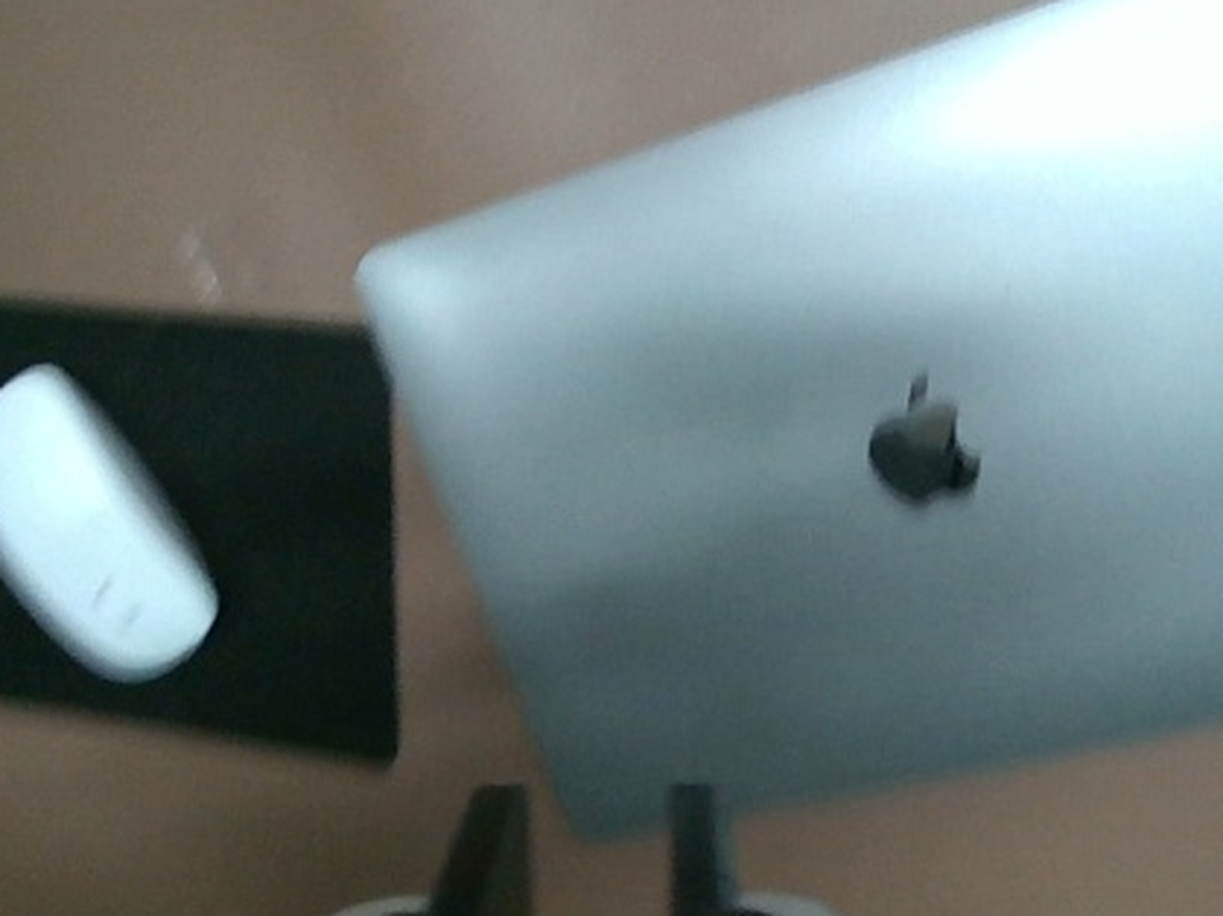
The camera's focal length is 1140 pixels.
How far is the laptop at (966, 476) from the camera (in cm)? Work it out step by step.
Real size: about 21.0 cm
Edge pixels: (873, 68), (1030, 756)
Size in pixels = sqrt((1030 - 873)^2 + (756 - 68)^2) = 706 px
Distance = focal length * real size / size in pixels = 1140 * 21.0 / 706 = 33.9 cm
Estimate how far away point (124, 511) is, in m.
0.38
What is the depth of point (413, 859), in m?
0.41
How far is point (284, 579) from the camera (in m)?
0.40
